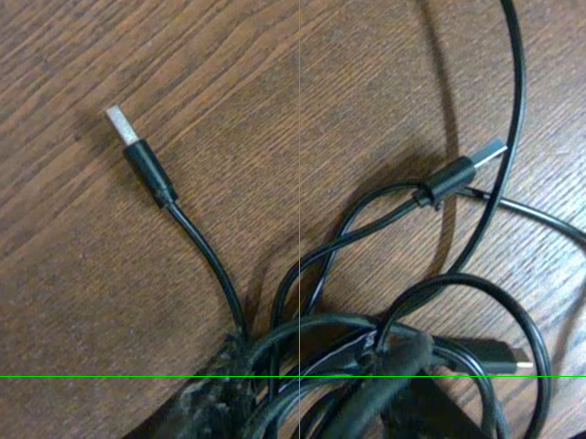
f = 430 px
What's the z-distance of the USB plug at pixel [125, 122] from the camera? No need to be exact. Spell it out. fifteen centimetres
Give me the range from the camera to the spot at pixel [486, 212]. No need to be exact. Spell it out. fifteen centimetres
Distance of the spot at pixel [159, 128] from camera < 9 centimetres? no
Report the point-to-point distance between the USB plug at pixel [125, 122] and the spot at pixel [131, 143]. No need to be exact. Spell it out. one centimetre
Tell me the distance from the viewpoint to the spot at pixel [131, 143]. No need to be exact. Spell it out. fifteen centimetres
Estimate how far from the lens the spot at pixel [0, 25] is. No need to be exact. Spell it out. fifteen centimetres
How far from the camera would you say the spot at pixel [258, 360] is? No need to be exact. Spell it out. fifteen centimetres
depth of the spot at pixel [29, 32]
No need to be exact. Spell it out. fifteen centimetres
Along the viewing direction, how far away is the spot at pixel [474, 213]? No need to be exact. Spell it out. sixteen centimetres
